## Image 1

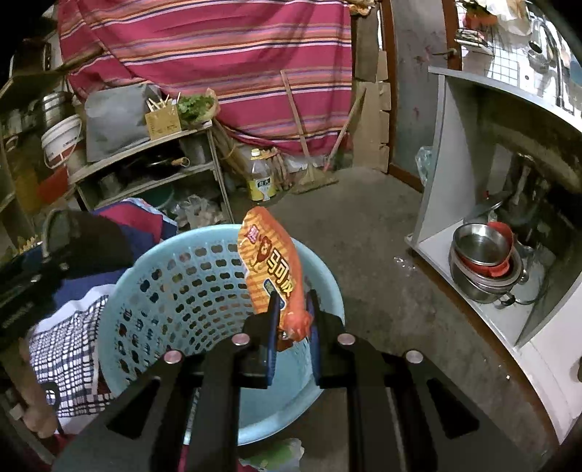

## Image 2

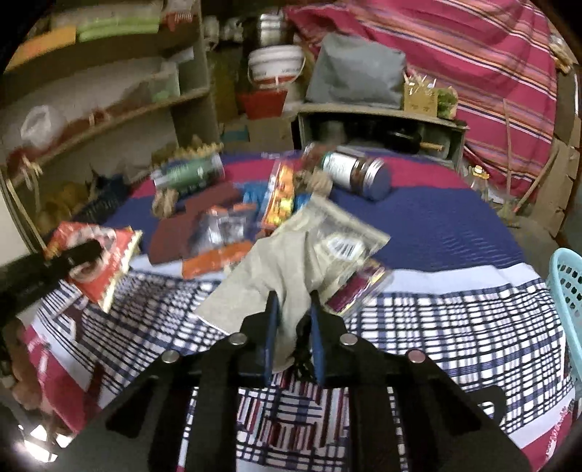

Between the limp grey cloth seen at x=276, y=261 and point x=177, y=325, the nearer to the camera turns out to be the limp grey cloth seen at x=276, y=261.
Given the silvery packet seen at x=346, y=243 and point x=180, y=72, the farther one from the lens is point x=180, y=72.
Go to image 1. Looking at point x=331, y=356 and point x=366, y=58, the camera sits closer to point x=331, y=356.
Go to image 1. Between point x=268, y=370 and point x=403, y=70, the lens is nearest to point x=268, y=370.
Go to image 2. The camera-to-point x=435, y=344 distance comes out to 5 in.
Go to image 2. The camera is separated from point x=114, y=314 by 7 in.
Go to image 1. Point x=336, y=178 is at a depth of 60 in.
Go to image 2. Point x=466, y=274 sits 7 in from the camera.
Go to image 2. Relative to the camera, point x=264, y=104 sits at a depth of 34 in.
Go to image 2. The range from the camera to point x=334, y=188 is 13 in.
